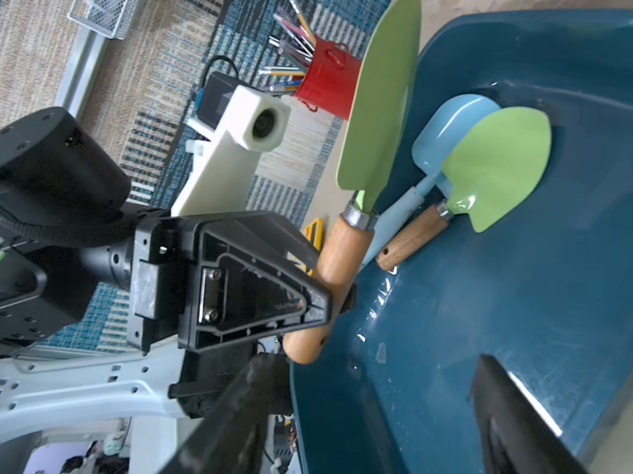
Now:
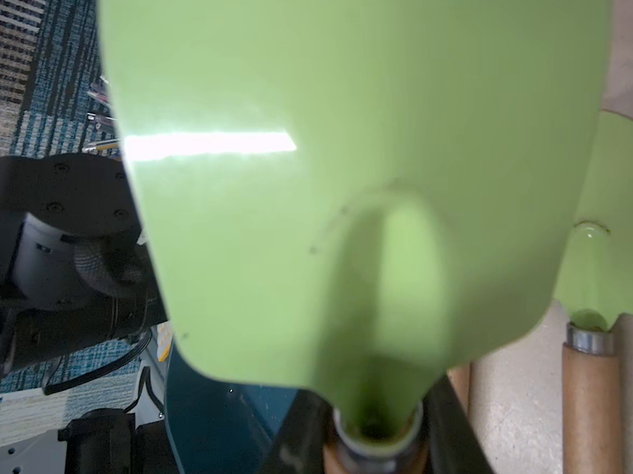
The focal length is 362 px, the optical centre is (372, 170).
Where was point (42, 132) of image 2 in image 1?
[229, 47]
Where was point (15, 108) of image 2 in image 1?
[213, 20]
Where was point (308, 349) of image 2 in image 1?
moved
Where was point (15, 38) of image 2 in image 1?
out of view
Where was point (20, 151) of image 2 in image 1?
[209, 62]
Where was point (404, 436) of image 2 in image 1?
moved
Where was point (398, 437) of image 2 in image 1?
moved
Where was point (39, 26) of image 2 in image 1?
out of view
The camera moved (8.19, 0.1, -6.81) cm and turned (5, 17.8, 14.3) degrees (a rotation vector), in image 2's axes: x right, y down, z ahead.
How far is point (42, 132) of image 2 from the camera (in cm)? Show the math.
Same point in image 1: (229, 47)
Lens distortion: small, but non-square pixels can throw off triangulation
Depth ≈ 60.2 cm
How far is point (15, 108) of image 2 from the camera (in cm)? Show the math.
Same point in image 1: (213, 20)
Lens distortion: small, but non-square pixels can throw off triangulation
Depth ≈ 57.9 cm
